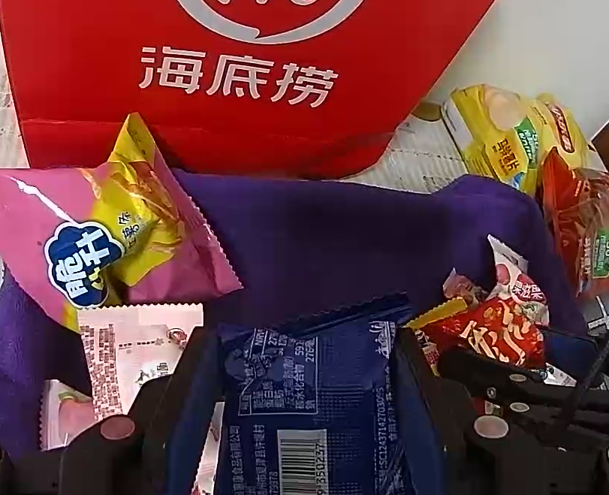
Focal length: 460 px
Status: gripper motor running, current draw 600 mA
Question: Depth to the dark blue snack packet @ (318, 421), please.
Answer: 112 millimetres

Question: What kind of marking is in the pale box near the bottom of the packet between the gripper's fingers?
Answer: It's a barcode made of thin vertical lines with digits beside it.

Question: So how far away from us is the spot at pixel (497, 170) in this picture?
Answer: 345 millimetres

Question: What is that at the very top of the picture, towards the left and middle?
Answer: It's a red bag or package with large white Chinese characters on it.

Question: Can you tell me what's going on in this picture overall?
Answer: A black robotic gripper is positioned around a dark blue packet, with purple fabric behind it. Several colourful snack packets lie around it, including a pink and yellow one on the left and red and yellow ones on the right. A big red item with white Chinese lettering stands at the back.

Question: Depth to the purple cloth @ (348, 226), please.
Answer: 276 millimetres

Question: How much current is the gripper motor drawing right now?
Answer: The gripper motor is drawing 600 mA.

